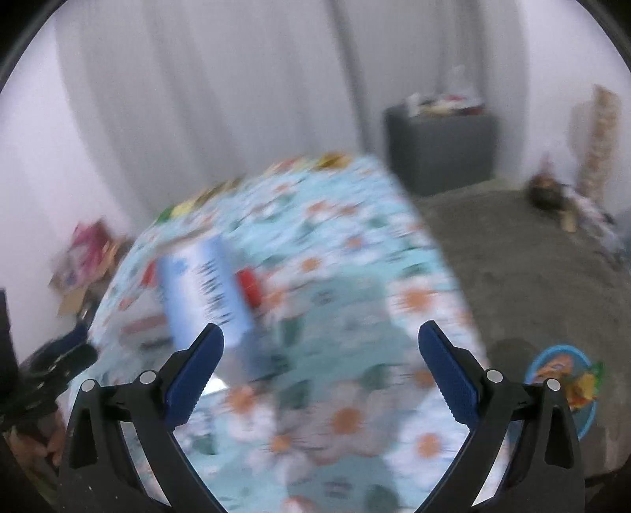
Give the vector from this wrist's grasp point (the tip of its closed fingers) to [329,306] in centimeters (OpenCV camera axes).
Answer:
(0.5, -0.1, 5.5)

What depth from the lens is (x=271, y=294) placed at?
20.4 cm

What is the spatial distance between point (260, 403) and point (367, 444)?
0.074 meters

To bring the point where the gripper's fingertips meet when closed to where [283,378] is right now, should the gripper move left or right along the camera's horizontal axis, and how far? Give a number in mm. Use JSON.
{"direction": "left", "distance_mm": 27}

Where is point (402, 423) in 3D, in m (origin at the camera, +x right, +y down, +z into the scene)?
(0.047, 0.096, 0.114)

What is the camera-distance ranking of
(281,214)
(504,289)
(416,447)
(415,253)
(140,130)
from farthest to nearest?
(140,130), (504,289), (281,214), (415,253), (416,447)

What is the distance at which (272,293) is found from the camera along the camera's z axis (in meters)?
0.204

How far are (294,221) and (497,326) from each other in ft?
2.311

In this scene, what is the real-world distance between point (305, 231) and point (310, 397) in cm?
17.1

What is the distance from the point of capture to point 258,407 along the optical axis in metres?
0.135

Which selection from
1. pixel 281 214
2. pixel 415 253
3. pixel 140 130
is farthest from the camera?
pixel 140 130

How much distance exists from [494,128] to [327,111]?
2.856 ft

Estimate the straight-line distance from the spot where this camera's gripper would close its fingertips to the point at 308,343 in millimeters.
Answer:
43

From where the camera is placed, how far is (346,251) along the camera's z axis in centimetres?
22.5

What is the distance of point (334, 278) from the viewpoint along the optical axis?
203mm

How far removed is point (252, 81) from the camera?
2.769 feet

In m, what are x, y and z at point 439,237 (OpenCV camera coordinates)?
(0.474, -0.092, 0.901)

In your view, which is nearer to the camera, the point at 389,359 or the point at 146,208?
the point at 389,359

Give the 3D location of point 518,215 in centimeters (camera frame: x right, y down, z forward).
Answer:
(94.9, -21.8, 88.3)

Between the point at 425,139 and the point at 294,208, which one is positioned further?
the point at 425,139

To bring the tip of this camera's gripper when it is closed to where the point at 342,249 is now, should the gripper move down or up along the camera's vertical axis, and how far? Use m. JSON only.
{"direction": "up", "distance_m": 0.046}

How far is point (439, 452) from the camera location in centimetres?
9.5

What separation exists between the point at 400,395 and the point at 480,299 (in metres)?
0.724

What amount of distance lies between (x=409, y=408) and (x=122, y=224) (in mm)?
1324

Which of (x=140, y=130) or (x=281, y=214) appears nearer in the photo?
(x=281, y=214)

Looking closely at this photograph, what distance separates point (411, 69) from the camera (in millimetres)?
930

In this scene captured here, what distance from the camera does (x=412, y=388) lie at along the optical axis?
12.9 centimetres
